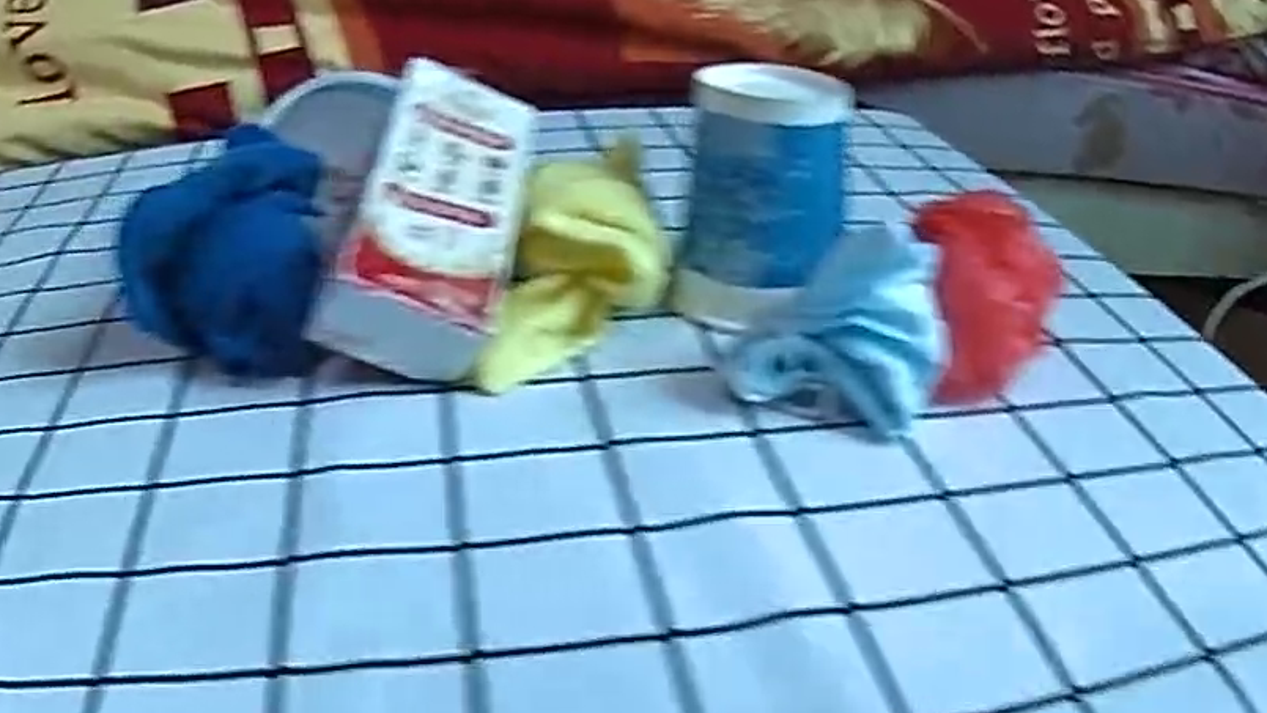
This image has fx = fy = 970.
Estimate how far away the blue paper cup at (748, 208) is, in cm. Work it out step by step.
True size ≈ 5.6 cm
Opposite edges: (686, 203), (845, 217)
Apparent size = √((845 - 686)² + (217 - 203)²) = 160 px
Distance = focal length · true size / apparent size = 970 · 5.6 / 160 = 34.0 cm
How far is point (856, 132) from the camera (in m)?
0.54
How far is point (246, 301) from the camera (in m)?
0.30
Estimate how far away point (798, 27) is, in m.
0.60
